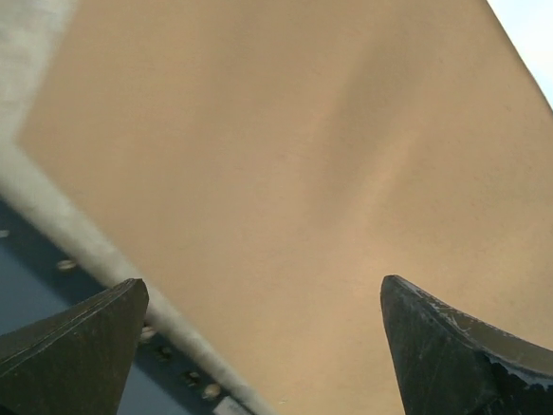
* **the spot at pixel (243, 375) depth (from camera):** 31.3 cm.
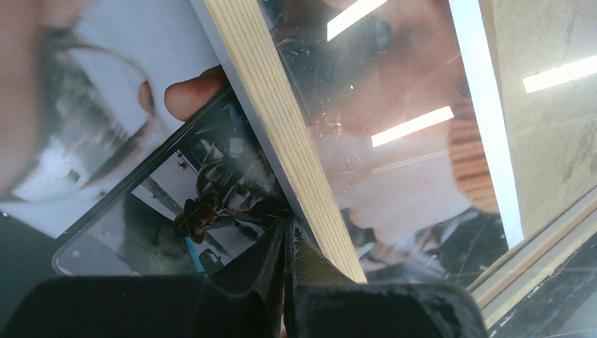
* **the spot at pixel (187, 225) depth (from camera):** 13.0 cm.
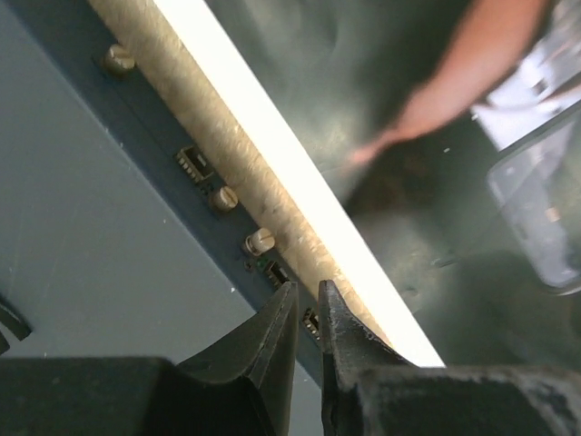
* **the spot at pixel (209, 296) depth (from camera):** 16.1 cm.
